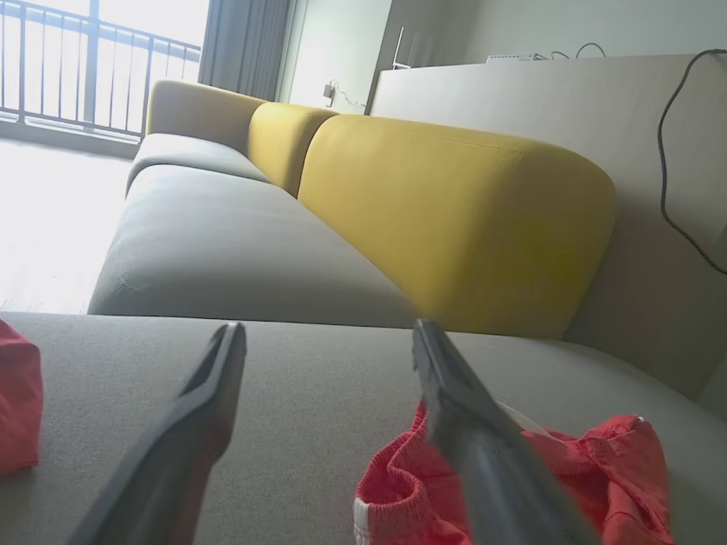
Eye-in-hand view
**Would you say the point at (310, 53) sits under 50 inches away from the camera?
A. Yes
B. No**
B

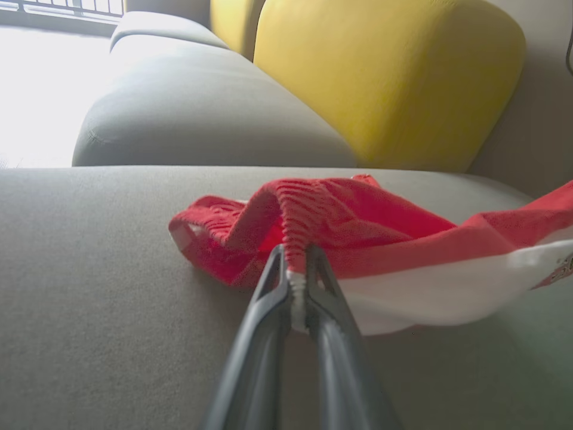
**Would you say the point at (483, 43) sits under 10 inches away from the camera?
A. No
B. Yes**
A

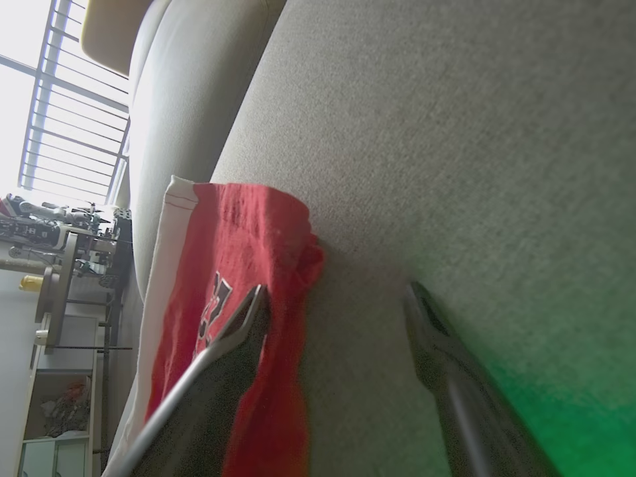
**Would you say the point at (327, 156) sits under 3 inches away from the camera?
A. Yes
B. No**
B

